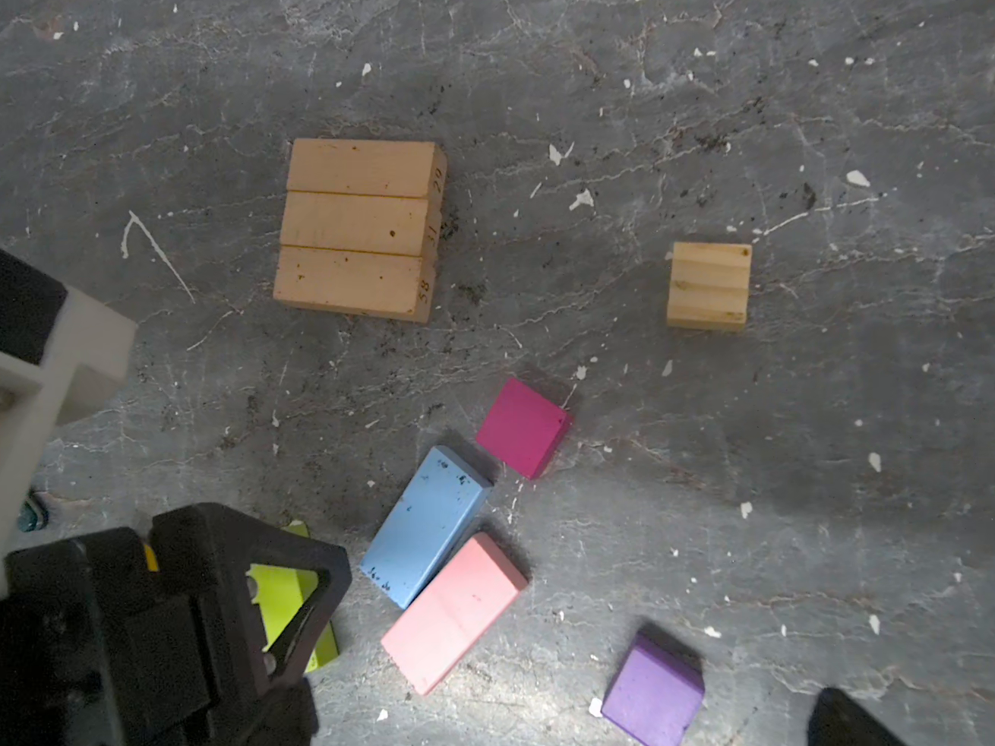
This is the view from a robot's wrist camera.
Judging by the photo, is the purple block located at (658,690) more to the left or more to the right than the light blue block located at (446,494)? right
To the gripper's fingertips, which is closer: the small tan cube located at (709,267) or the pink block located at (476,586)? pink block
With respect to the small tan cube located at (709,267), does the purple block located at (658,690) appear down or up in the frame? down
